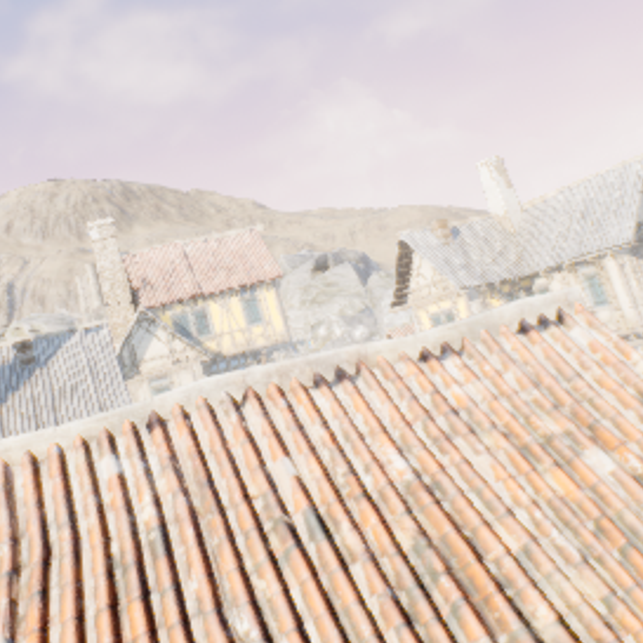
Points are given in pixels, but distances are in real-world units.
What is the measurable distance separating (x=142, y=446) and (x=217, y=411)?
0.62 meters

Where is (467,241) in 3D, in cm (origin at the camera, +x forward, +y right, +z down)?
(3302, 597, -355)

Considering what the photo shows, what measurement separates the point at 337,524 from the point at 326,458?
55cm

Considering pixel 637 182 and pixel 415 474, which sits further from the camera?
pixel 637 182

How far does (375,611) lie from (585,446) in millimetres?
1969

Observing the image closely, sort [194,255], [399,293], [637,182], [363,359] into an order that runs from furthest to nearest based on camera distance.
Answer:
[194,255], [399,293], [637,182], [363,359]

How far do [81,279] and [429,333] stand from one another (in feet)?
247

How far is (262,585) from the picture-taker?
4.76 m

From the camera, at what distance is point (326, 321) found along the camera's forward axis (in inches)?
2870

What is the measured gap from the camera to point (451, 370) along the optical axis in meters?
6.28

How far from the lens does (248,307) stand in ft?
116

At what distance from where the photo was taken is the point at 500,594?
477cm

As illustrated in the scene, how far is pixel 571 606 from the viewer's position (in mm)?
4797

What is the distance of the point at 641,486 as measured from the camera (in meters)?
5.45

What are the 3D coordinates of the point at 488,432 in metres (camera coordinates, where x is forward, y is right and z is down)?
(5.75, 1.13, 0.74)

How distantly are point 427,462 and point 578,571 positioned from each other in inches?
41.7

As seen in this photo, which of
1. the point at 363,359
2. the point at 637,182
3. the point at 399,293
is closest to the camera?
the point at 363,359

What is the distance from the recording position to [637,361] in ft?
21.0

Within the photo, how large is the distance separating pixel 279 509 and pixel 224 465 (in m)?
0.51

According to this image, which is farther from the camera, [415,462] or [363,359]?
[363,359]

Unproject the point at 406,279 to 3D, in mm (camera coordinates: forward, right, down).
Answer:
(33801, 3485, -1996)

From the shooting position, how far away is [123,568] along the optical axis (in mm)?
4744

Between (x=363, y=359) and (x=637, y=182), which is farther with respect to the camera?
(x=637, y=182)
